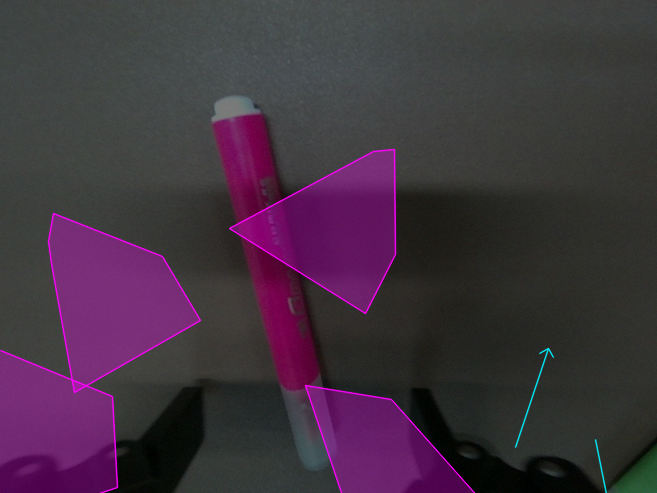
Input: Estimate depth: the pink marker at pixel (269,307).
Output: 131mm.
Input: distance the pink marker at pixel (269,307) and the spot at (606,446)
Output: 146mm.
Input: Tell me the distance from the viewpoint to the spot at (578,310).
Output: 142mm.
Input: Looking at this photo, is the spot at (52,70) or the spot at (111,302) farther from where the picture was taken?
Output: The spot at (111,302).
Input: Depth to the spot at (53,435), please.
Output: 158mm.
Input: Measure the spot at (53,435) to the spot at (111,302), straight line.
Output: 66mm.
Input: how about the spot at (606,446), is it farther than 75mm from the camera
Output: Yes.
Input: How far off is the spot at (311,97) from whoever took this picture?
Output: 123mm.
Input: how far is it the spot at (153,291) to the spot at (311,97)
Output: 86mm.
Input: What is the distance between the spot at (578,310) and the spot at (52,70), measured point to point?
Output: 192mm.
